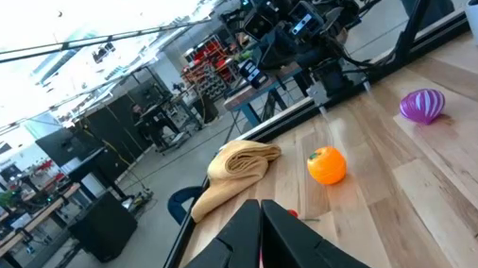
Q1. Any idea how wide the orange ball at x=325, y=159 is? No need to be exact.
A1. Something like 5cm.

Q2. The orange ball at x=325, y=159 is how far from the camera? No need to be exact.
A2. That's 42cm.

